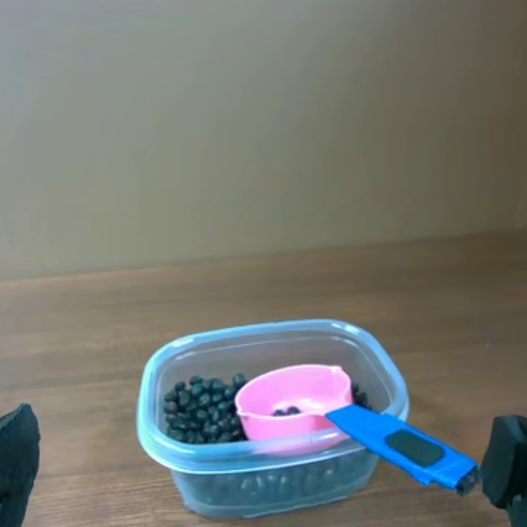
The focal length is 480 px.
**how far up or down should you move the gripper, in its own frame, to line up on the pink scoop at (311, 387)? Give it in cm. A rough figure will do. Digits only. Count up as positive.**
-15

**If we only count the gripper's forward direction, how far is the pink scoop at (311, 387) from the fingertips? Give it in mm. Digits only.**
194

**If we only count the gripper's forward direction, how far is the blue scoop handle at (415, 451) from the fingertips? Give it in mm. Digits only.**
88

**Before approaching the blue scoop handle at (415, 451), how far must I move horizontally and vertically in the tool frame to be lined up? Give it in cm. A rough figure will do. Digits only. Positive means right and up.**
(7, -10)

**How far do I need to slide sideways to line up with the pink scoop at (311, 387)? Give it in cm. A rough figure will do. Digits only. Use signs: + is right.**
3

